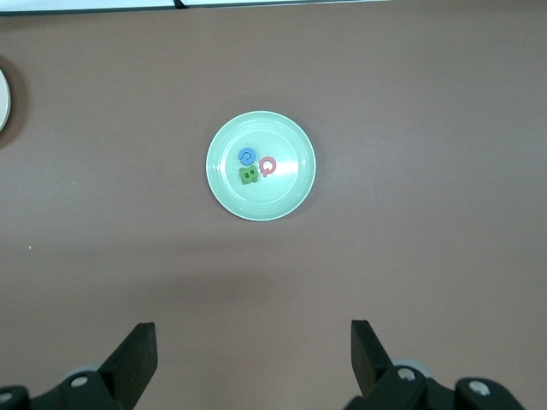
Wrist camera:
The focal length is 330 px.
the mint green plate depth estimate: 616 millimeters
the mint green plate width across: 197 millimeters
